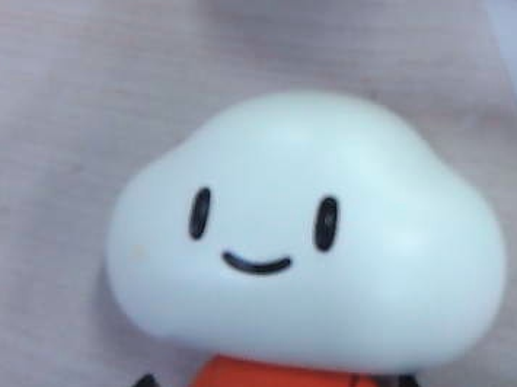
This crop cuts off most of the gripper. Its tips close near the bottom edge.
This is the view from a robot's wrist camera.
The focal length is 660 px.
(1) What two moves in the plane perpendicular to the gripper's axis would put the TCP in line with the drawn smile at column 257, row 266? Answer in inches. Format: JSON Positive means right and down.
Solution: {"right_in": -0.1, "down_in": -0.9}
(2) Please tell me the depth of the drawn smile at column 257, row 266 as seen from the camera. Answer in inches. Format: JSON
Solution: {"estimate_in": 3.3}
